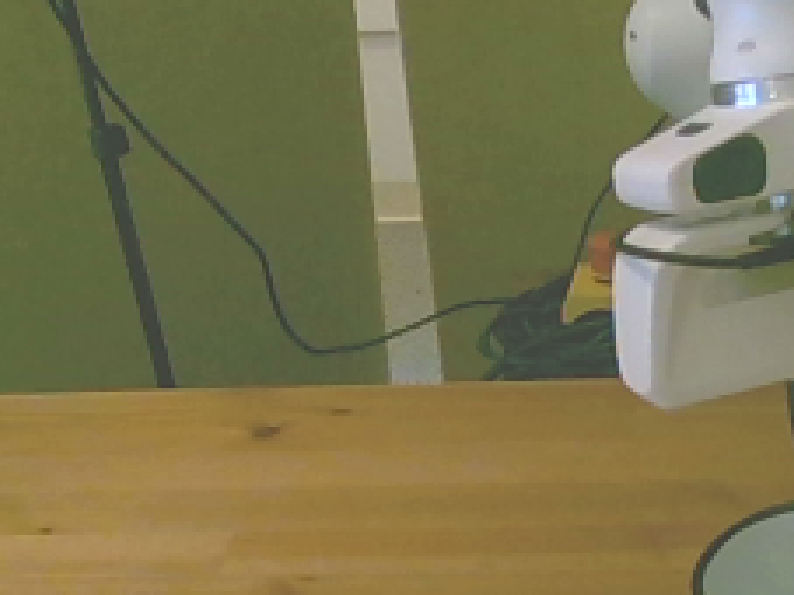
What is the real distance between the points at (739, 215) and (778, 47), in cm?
6.6
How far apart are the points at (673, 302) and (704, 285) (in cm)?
1.8
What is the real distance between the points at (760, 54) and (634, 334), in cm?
12.1
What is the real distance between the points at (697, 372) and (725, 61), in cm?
12.6
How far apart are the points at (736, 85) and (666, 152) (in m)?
0.039
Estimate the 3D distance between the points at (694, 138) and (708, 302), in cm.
6.6
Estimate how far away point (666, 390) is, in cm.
56.9
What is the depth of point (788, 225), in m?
0.568
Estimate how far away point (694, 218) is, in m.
0.546
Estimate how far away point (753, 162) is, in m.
0.540
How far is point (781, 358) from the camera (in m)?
0.583
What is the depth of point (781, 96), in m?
0.540
